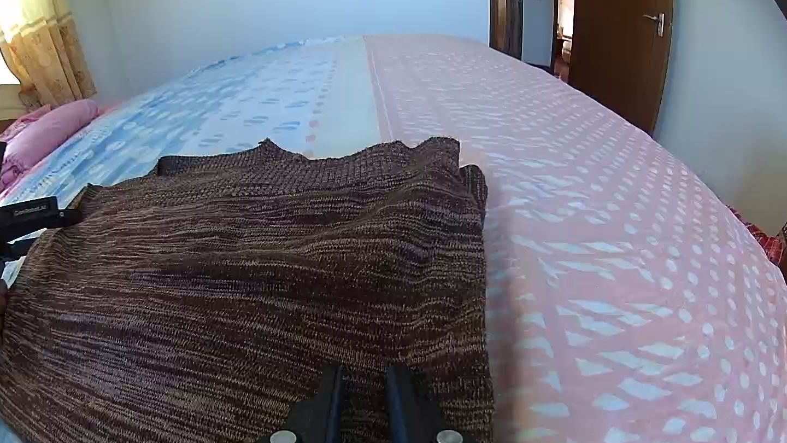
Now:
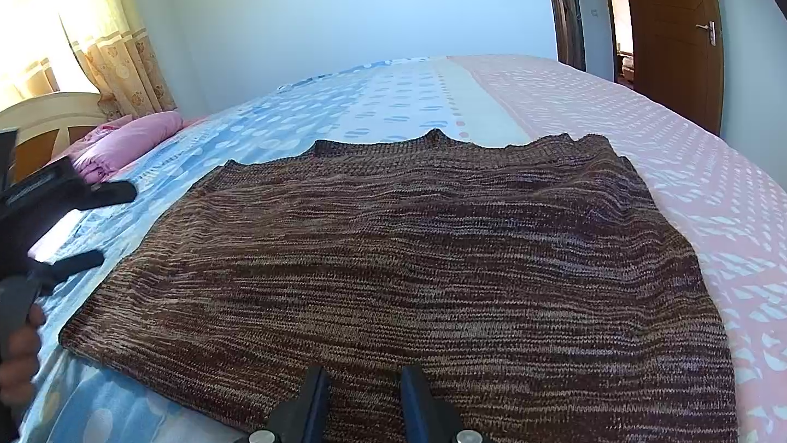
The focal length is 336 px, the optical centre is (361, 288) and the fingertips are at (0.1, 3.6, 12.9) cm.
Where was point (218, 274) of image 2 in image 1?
[43, 324]
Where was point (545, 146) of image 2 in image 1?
[364, 160]
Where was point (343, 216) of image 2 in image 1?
[137, 262]
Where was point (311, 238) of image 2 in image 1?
[102, 290]
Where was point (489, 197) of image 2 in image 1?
[266, 237]
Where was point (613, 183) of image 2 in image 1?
[416, 221]
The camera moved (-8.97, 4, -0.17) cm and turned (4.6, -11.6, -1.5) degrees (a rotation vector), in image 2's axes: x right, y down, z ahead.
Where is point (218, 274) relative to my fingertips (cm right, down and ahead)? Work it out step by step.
Match in image 1: (43, 324)
Lens distortion: too large to triangulate
Depth by eye ≈ 18.7 cm
Right of the camera ≈ -8.5 cm
Down from the camera ≈ -0.8 cm
From the fingertips = (right, down, depth) - fingertips = (-8.5, -0.8, 18.7) - (0.1, 3.6, 12.9) = (-8.6, -4.4, 5.8) cm
Would the fingertips close on that exact spot? no
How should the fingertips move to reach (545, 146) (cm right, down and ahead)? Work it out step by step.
Match in image 1: (364, 160)
Lens distortion: too large to triangulate
Depth by eye ≈ 20.2 cm
Right of the camera ≈ 13.4 cm
Down from the camera ≈ -10.3 cm
From the fingertips = (right, down, depth) - fingertips = (13.4, -10.3, 20.2) - (0.1, 3.6, 12.9) = (13.3, -13.9, 7.3) cm
Would the fingertips close on that exact spot? no
